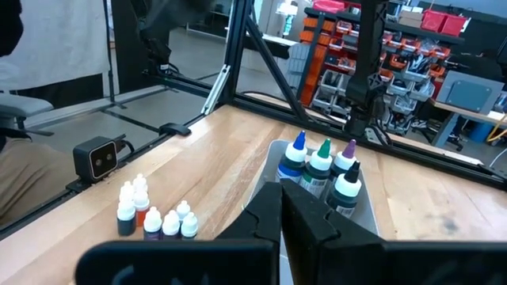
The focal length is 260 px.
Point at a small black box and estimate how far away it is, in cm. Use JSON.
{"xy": [93, 153], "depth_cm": 32.8}
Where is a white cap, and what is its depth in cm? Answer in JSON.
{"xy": [188, 226], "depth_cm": 27.1}
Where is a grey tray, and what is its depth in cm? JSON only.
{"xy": [363, 217], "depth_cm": 29.5}
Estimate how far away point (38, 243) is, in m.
0.256
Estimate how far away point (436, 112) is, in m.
2.261
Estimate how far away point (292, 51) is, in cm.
258.3
